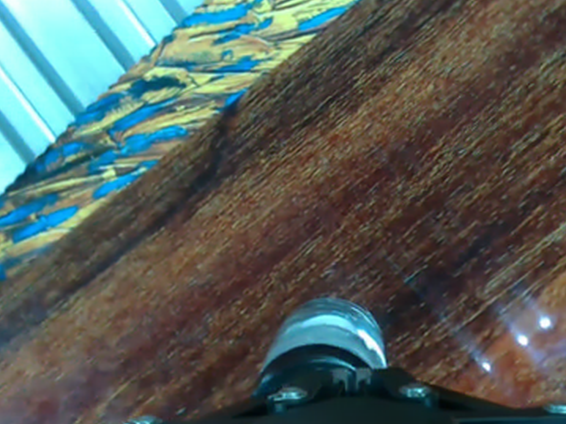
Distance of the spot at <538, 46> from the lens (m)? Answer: About 0.39 m.
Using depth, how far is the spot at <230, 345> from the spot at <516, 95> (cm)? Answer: roughly 22 cm
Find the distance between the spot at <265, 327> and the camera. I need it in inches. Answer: 17 in, roughly.
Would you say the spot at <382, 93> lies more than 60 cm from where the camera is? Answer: No.
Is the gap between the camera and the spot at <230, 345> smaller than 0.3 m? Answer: No.
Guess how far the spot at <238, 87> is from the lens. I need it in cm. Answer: It's about 41 cm away.
